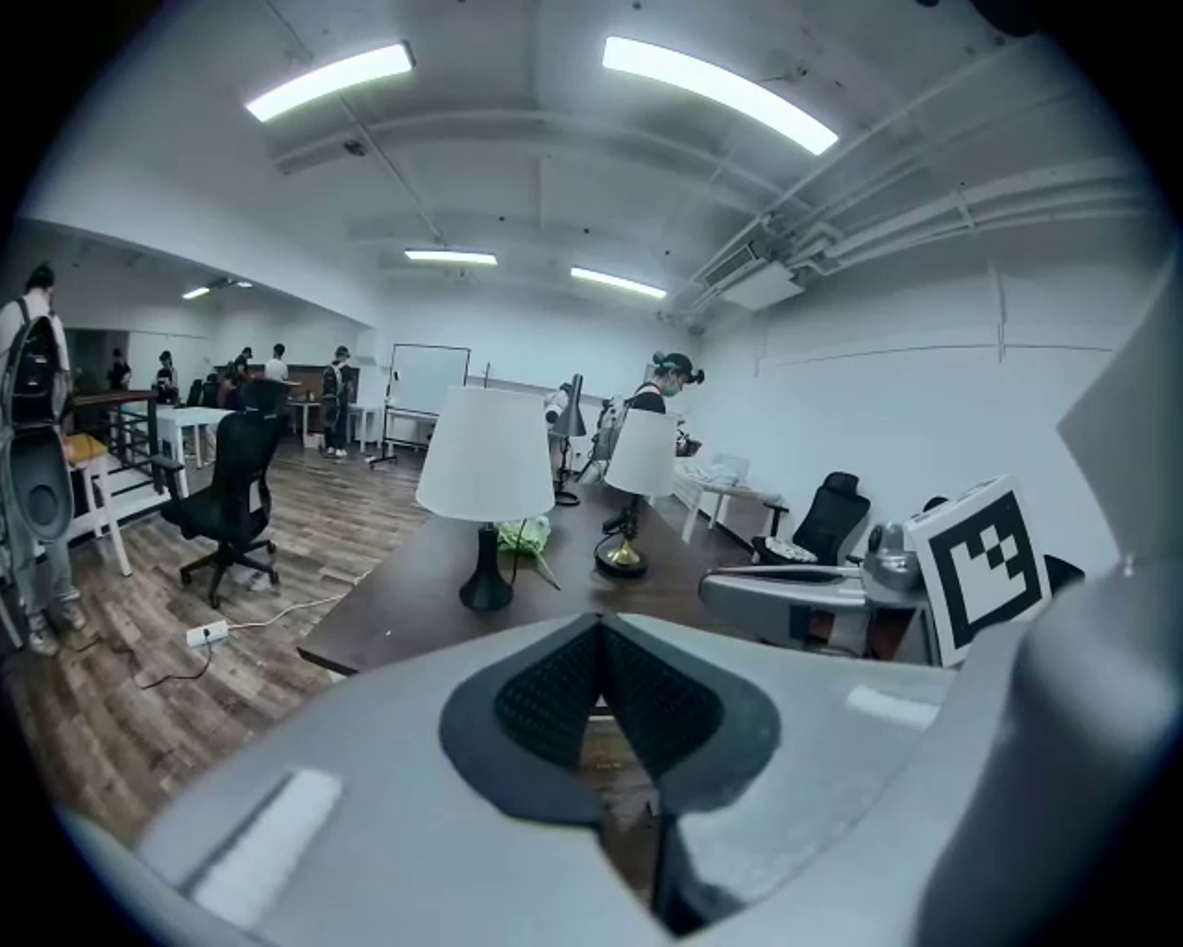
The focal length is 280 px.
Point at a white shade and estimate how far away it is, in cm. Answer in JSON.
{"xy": [642, 459], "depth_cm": 55.8}
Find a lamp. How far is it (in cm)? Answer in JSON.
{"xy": [487, 468], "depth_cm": 34.3}
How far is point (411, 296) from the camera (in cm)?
359.0
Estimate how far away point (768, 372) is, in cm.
273.0
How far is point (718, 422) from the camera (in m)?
3.61
